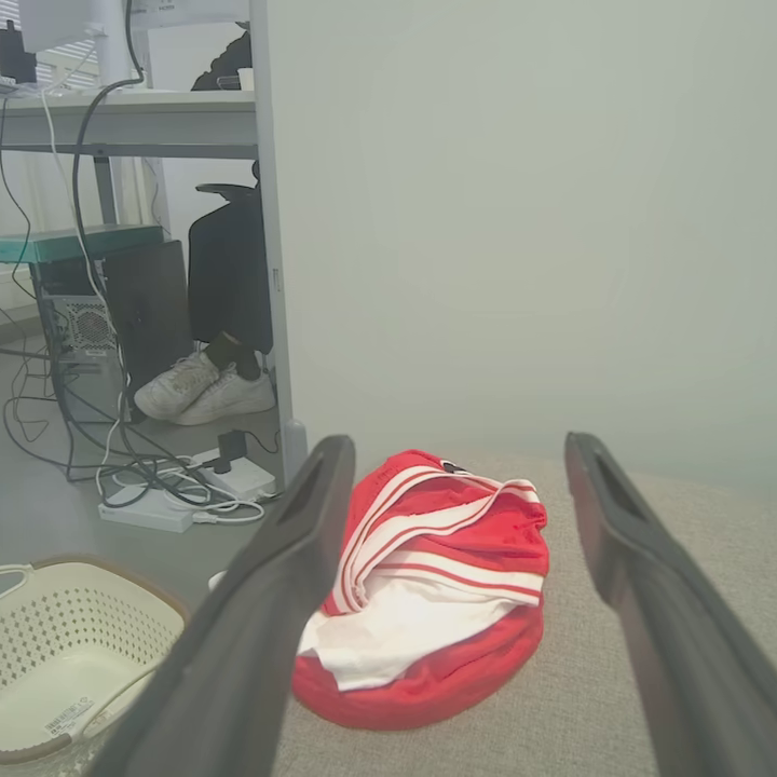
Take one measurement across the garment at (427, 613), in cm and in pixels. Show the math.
Physical size ≈ 16.5 cm
Endpoints: (395, 728), (467, 473)
Size in pixels = √((467 − 395)² + (728 − 473)²) = 265 px
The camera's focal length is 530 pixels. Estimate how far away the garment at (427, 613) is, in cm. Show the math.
Distance from the camera = focal length × physical size ÷ size in pixels = 530 × 16.5 ÷ 265 = 33.0 cm
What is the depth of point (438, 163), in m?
0.74
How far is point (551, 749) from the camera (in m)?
0.26
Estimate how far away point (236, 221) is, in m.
1.44
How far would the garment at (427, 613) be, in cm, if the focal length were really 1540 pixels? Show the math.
Distance from the camera = focal length × physical size ÷ size in pixels = 1540 × 16.5 ÷ 265 = 95.9 cm
